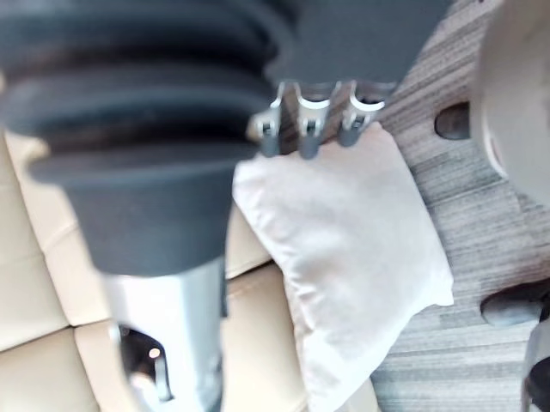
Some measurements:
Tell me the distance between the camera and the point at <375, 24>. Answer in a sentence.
It's 0.069 metres away.

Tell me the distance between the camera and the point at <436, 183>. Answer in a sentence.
It's 0.534 metres away.

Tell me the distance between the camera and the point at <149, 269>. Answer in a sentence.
It's 0.063 metres away.

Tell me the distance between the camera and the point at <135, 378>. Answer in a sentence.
It's 0.077 metres away.

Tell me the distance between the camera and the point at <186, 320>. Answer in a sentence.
It's 0.072 metres away.

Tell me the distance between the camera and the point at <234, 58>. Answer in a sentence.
It's 0.056 metres away.

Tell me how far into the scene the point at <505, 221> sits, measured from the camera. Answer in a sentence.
That's 0.490 metres.

